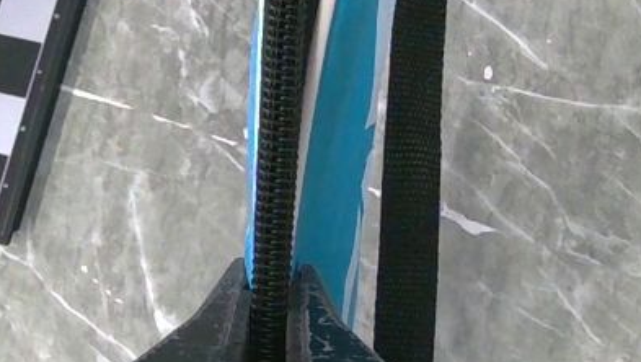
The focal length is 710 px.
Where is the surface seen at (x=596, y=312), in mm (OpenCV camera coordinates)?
(147, 70, 377)

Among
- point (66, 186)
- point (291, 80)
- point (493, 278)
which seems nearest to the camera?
point (291, 80)

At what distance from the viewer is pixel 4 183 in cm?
41.4

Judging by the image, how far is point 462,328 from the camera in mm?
386

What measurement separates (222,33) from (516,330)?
9.57 inches

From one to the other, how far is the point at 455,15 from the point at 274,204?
12.81 inches

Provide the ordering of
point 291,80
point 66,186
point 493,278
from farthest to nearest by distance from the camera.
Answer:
point 66,186
point 493,278
point 291,80

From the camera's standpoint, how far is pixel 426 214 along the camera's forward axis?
0.655 feet

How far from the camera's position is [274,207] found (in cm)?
11.5

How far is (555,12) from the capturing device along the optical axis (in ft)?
1.327

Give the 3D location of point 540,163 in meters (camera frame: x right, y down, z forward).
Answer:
(0.122, -0.010, 0.393)

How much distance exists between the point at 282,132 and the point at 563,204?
0.307 metres

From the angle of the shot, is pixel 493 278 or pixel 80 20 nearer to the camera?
pixel 493 278

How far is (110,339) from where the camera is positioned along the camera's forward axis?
0.412 metres

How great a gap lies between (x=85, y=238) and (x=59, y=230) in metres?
0.018

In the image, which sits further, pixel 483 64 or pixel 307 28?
pixel 483 64

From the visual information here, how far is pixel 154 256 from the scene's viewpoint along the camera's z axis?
0.416 metres

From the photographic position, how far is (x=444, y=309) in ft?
1.276

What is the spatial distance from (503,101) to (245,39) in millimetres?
157

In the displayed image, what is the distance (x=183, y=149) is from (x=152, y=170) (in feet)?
0.075

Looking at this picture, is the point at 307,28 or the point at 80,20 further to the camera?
the point at 80,20

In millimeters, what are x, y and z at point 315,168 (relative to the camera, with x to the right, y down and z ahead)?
(-1, -2, 135)

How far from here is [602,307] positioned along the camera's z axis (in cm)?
37.7
